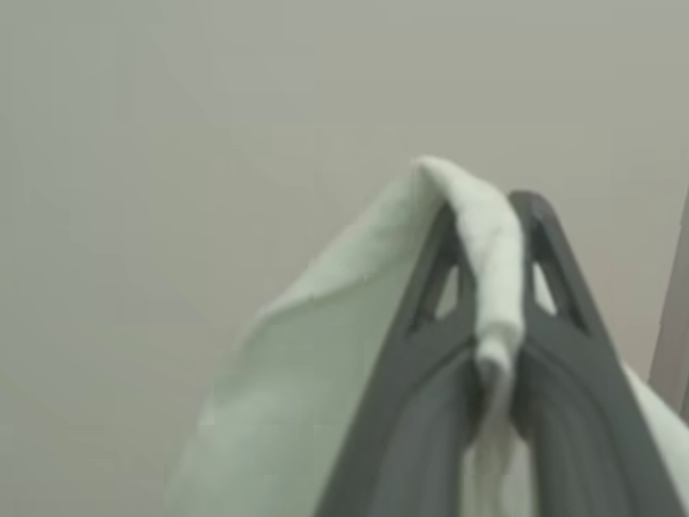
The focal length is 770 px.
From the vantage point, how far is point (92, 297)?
0.410 m

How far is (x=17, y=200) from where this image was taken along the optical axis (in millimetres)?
400

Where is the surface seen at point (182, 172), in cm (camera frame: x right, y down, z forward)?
(-7.7, -4.3, 40.0)

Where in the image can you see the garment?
(264,500)

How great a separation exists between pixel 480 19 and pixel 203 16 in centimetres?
13.8

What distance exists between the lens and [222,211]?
40.5 centimetres

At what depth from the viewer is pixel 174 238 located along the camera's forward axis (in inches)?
16.00

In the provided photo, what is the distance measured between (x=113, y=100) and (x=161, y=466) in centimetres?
18.4

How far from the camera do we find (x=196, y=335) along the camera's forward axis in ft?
1.365

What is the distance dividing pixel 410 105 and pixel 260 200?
0.295 feet

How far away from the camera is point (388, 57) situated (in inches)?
15.53

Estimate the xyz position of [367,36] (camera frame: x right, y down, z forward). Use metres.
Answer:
(0.012, -0.114, 0.392)

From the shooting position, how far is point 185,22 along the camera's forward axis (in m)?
0.387

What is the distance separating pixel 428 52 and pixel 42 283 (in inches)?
8.60

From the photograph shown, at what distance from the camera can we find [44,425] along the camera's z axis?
0.422 m
